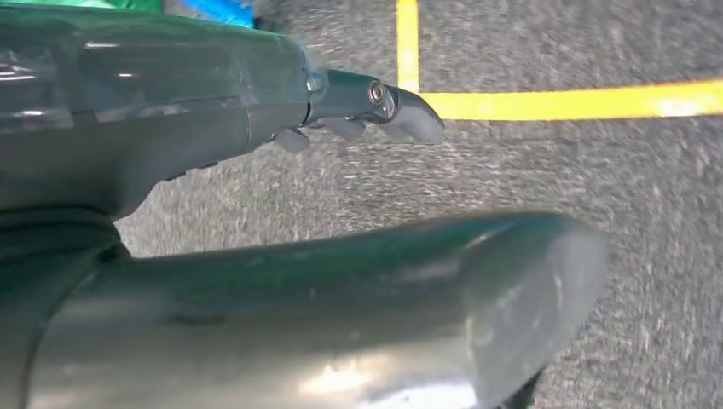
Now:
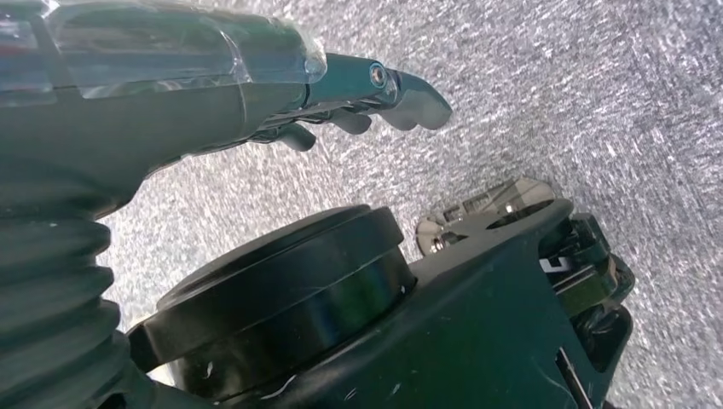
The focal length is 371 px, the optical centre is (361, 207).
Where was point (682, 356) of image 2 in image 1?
out of view
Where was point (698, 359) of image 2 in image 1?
out of view
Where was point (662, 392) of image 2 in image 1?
out of view
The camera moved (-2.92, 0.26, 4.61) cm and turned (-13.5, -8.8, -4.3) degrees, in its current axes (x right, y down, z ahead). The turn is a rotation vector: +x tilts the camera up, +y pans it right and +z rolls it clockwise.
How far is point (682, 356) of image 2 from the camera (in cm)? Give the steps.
Same point in image 1: out of view, so can't triangulate
Estimated depth ~ 38.5 cm
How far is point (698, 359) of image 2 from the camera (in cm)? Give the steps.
Same point in image 1: out of view, so can't triangulate
Estimated depth ~ 38.0 cm
